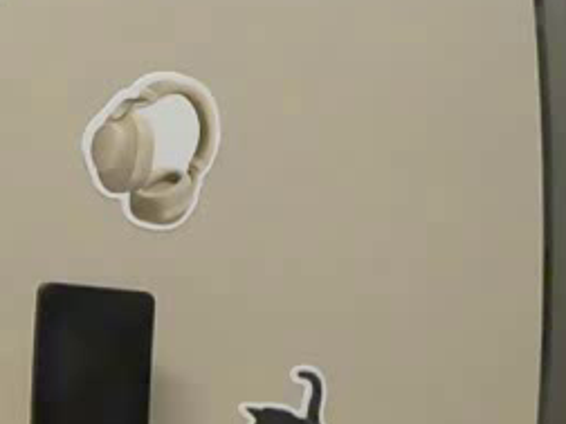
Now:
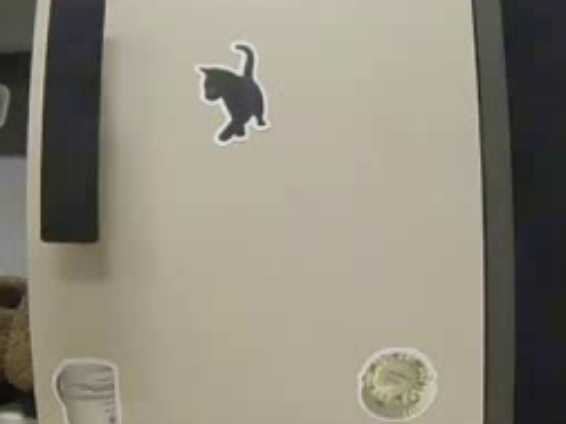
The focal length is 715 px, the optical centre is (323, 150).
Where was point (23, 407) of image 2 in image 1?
out of view
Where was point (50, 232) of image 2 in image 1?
out of view
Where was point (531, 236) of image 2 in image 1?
out of view
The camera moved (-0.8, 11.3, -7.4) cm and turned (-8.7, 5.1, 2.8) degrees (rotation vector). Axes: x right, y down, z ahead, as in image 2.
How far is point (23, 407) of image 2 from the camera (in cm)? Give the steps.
Match in image 1: out of view, so can't triangulate
Estimated depth: about 38.6 cm
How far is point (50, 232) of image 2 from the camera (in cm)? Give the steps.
Match in image 1: out of view, so can't triangulate
Estimated depth: about 32.4 cm
